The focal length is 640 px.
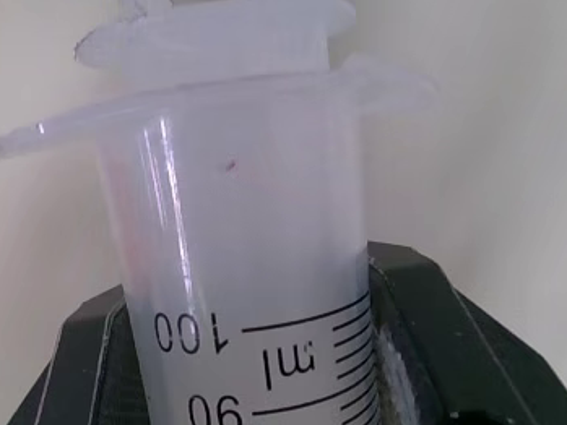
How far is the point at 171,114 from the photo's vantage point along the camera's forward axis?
7.3 cm

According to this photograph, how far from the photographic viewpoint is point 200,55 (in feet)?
0.25

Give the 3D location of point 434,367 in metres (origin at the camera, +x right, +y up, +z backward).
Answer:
(0.015, -0.016, -0.068)

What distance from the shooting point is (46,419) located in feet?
0.21

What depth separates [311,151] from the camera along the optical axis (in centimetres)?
7.7

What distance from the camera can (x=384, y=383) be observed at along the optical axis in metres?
0.09

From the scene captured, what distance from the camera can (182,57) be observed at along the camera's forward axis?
0.249 ft

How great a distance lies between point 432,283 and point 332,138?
22 mm

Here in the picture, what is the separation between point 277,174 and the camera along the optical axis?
0.07 meters

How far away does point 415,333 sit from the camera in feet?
0.24

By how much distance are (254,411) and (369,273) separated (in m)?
0.02

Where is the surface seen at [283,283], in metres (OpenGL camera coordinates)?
(0.000, -0.008, -0.075)

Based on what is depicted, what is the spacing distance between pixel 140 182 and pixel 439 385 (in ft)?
0.13

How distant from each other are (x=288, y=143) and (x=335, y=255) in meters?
0.01

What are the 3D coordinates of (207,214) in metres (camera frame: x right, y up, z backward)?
(-0.009, 0.000, -0.074)

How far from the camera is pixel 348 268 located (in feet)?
0.27

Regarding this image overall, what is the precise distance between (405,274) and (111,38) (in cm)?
4.7
